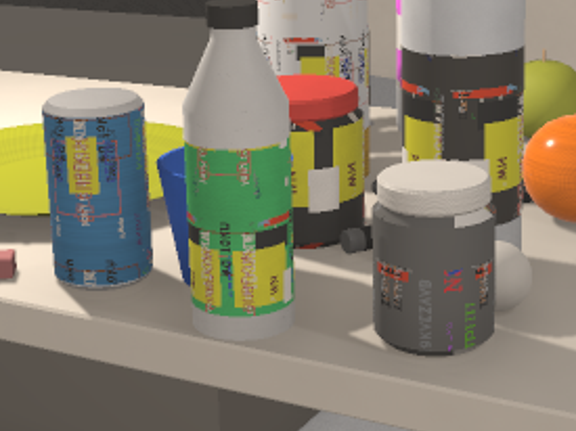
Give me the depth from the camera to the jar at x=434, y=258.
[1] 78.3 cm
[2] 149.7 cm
[1] 78.3 cm
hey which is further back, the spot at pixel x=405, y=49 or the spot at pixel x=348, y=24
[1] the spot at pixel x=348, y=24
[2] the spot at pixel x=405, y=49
[1] the spot at pixel x=348, y=24
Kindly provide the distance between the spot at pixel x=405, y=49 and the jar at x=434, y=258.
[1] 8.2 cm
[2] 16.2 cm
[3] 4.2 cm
[2] 16.2 cm
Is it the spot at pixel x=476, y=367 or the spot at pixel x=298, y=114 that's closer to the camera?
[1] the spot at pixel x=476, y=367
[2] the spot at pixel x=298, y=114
[1] the spot at pixel x=476, y=367
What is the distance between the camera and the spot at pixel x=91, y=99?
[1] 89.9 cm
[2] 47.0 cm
[1] 89.9 cm
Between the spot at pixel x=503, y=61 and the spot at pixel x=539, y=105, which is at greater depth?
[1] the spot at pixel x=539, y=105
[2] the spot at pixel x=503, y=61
[1] the spot at pixel x=539, y=105
